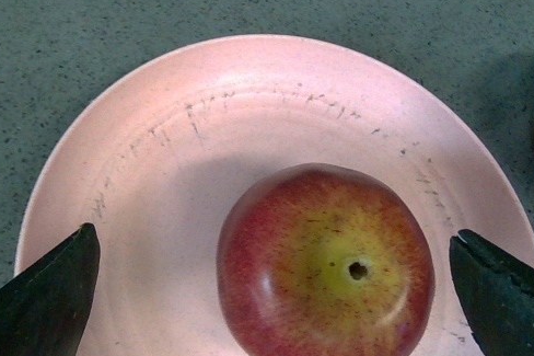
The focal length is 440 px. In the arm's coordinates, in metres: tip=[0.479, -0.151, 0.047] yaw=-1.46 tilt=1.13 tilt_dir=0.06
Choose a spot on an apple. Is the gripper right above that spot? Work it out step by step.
Apple: at (323, 273)
Going straight down, the gripper lands at: (238, 300)
Gap right in the image ≈ 0.024 m
Gap up in the image ≈ 0.005 m
Image right, in the arm's axes = (cos(yaw), sin(yaw)) = (cos(-1.46), sin(-1.46)) = (0.111, -0.994)
Image up, in the arm's axes = (-sin(yaw), cos(yaw)) = (0.994, 0.111)
Move = gap right · image right + gap up · image up = 0.024 · (0.111, -0.994) + 0.005 · (0.994, 0.111) = (0.008, -0.023) m
Goal = tip + move = (0.479, -0.151) + (0.008, -0.023) = (0.487, -0.174) m
Length of the move = √(0.008² + (-0.023)²) = 0.024 m
Lined up (within 0.02 m)? 0.024 ≥ 0.02, so no
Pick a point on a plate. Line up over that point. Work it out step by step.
Plate: at (166, 156)
Going straight down, the gripper lands at: (238, 300)
Gap right in the image ≈ -0.030 m
Gap up in the image ≈ 0.084 m
Image right, in the arm's axes = (cos(yaw), sin(yaw)) = (cos(-1.46), sin(-1.46)) = (0.111, -0.994)
Image up, in the arm's axes = (-sin(yaw), cos(yaw)) = (0.994, 0.111)
Move = gap right · image right + gap up · image up = -0.030 · (0.111, -0.994) + 0.084 · (0.994, 0.111) = (0.080, 0.039) m
Goal = tip + move = (0.479, -0.151) + (0.080, 0.039) = (0.559, -0.112) m
Length of the move = √(0.080² + 0.039²) = 0.089 m
Lined up to begin with (within 0.02 m)? 0.089 ≥ 0.02, so no
